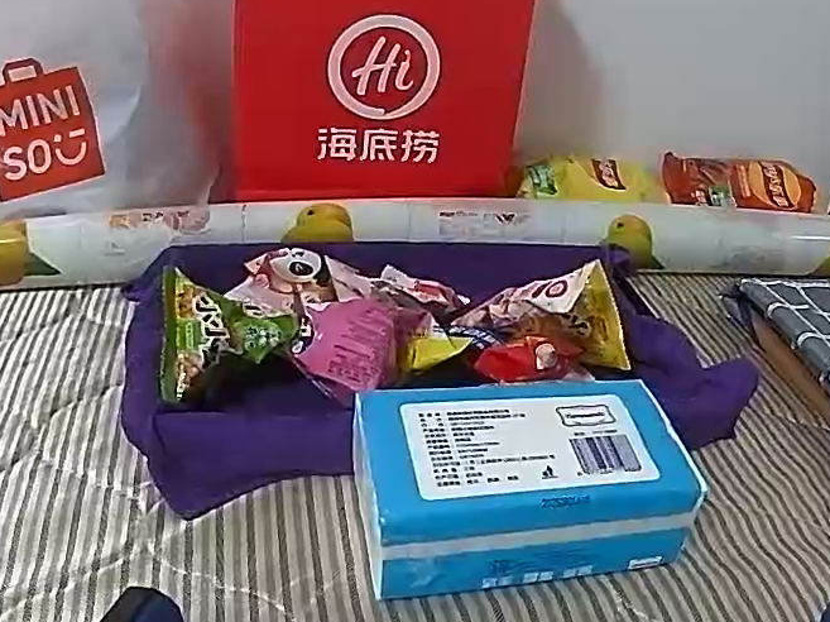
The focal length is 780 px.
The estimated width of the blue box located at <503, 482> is 9.9 centimeters.
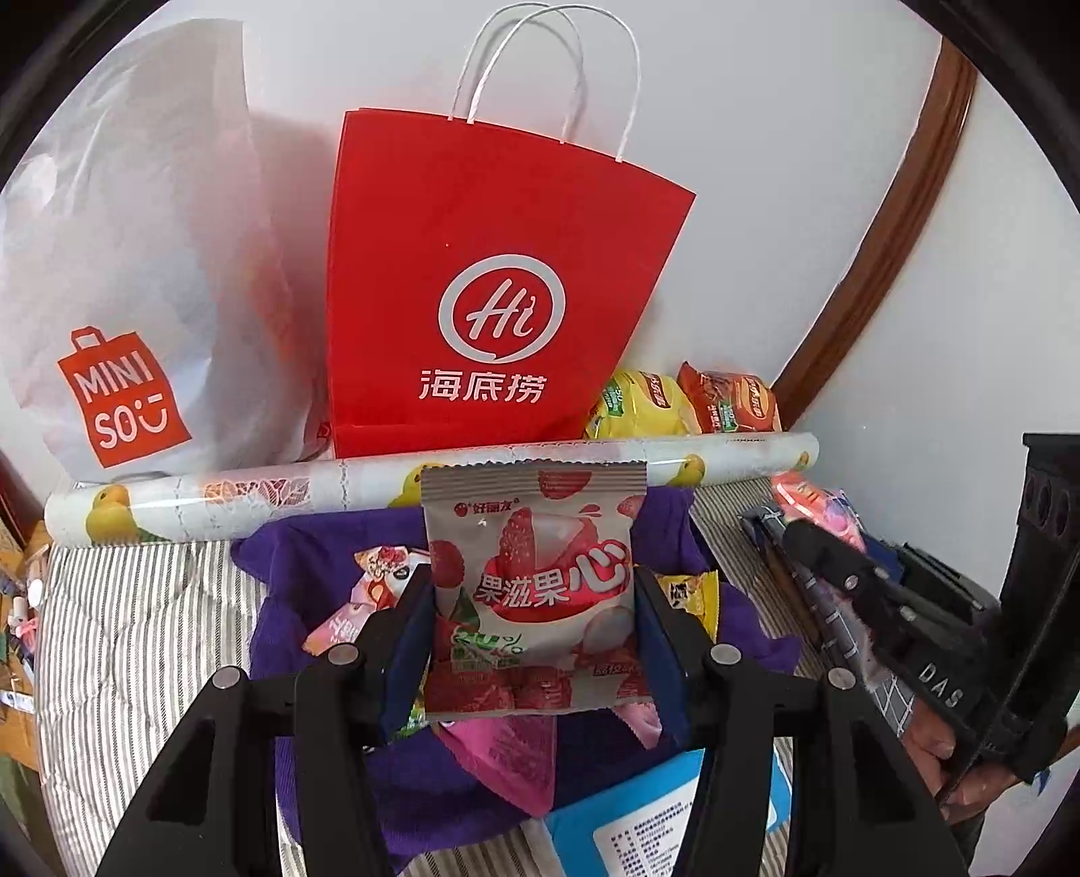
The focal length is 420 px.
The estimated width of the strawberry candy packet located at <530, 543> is 5.2 centimeters.
